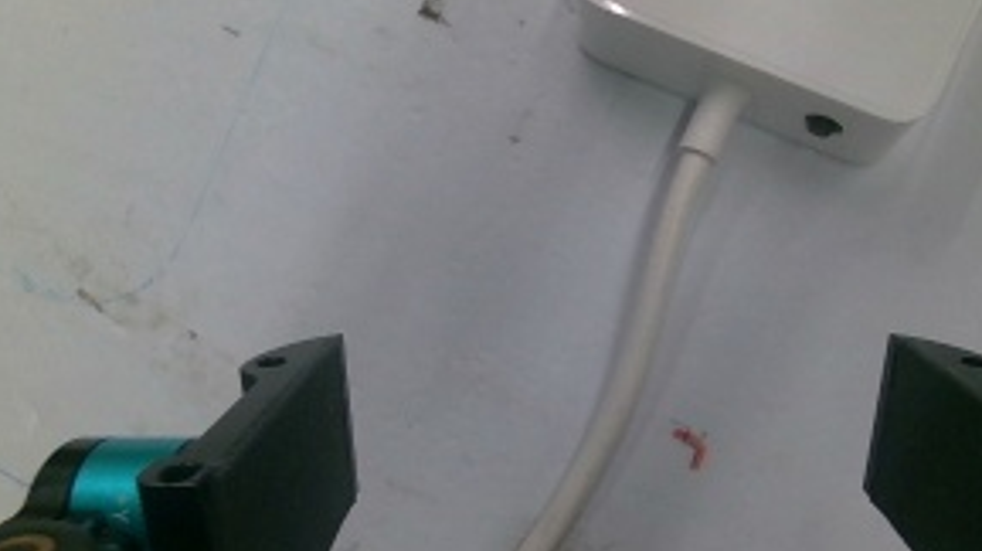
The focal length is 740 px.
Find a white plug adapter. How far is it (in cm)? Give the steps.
Location: (840, 39)
Edges: (606, 64), (953, 64)
Apparent span = 953 - 606 = 347 px
True span ≈ 8.0 cm
Distance from the camera = focal length · true span / apparent span = 740 · 8.0 / 347 = 17.1 cm
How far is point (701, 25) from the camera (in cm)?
16.3
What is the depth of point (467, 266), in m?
0.20
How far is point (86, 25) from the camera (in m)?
0.21
